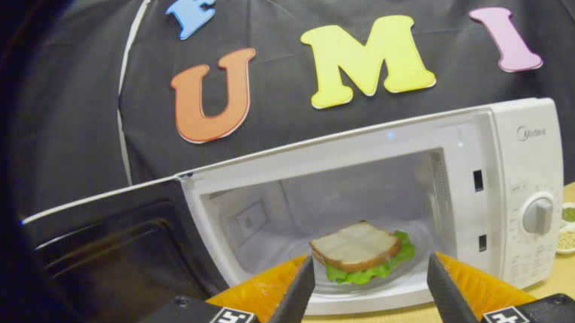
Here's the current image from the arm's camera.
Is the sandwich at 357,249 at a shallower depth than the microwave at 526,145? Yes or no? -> No
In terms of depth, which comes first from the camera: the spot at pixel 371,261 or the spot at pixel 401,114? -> Pretty sure it's the spot at pixel 371,261.
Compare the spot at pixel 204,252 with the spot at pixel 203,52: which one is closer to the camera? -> The spot at pixel 204,252, it seems.
